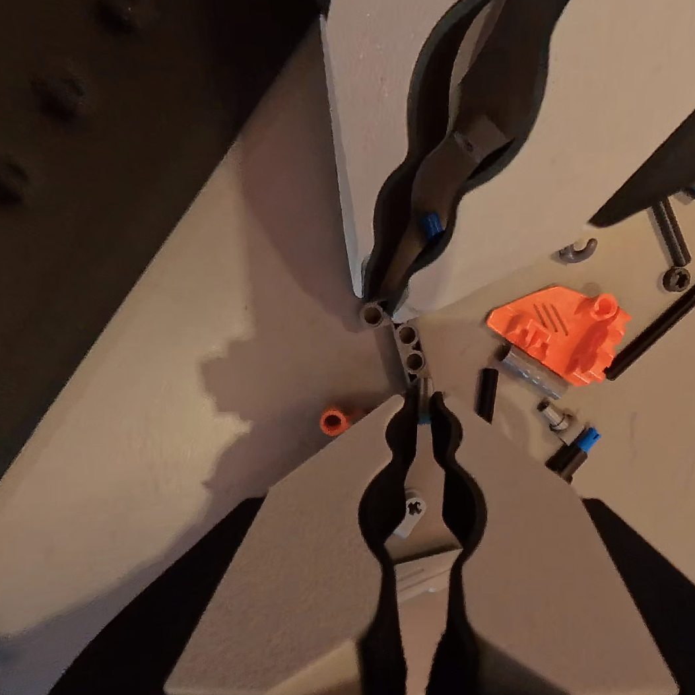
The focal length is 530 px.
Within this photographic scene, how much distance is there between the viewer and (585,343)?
0.535ft

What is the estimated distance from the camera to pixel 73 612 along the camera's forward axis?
0.543 ft

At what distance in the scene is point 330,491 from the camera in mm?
94

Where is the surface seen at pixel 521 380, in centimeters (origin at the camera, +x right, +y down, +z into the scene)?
(5.9, 1.2, 16.8)

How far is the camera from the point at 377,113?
0.113m

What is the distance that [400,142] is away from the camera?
11.3 cm

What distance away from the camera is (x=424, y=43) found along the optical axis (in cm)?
10.2

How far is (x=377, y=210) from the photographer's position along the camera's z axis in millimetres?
125

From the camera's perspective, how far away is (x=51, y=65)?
5.27 inches

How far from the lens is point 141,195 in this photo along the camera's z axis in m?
0.143
